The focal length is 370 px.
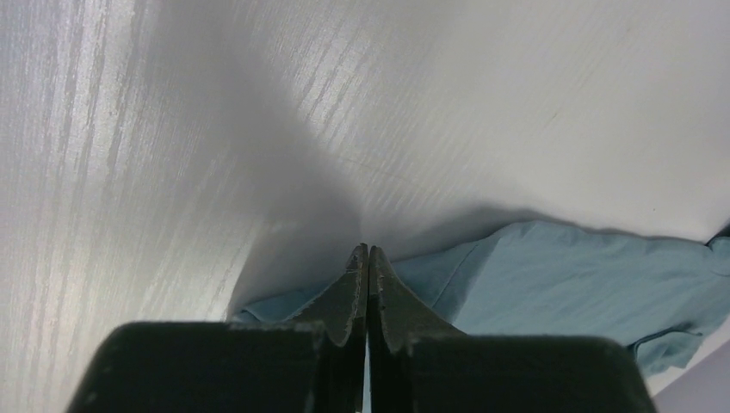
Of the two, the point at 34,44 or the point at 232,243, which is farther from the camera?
the point at 232,243

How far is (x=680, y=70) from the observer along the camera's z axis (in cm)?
17.1

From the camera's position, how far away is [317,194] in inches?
5.38

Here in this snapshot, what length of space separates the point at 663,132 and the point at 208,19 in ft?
0.732

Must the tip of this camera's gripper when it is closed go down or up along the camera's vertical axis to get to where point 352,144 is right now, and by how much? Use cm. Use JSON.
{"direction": "up", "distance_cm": 4.0}

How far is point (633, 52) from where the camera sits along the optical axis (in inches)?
6.04

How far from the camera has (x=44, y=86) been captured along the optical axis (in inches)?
3.46

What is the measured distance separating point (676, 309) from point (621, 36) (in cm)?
38.2

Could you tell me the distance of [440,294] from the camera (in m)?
0.185

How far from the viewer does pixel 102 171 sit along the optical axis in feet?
0.343

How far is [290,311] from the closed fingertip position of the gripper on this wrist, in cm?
4.4

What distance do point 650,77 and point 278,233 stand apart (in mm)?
177

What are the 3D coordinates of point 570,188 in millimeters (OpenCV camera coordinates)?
(105, -11, 195)

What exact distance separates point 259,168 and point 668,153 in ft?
0.745

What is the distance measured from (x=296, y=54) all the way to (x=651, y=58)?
154mm

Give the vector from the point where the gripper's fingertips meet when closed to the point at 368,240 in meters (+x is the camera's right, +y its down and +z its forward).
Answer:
(0.000, -0.004, 0.012)

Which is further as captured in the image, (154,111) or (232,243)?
(232,243)

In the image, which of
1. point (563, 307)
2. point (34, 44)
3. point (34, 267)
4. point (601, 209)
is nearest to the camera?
point (34, 44)

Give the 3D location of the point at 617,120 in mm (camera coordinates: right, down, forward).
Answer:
(118, -43, 176)

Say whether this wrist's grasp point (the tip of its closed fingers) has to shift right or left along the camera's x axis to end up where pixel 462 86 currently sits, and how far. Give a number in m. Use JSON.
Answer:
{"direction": "right", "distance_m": 0.034}

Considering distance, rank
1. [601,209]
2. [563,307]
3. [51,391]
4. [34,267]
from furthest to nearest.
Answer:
[563,307] → [601,209] → [51,391] → [34,267]

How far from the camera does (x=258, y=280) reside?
0.152m

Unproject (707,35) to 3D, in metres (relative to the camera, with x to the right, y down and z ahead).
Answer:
(0.149, -0.077, 0.164)

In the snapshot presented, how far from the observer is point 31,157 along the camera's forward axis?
9.6 centimetres

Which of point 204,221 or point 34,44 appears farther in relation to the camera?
point 204,221

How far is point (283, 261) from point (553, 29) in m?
0.133

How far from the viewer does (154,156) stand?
10.7cm
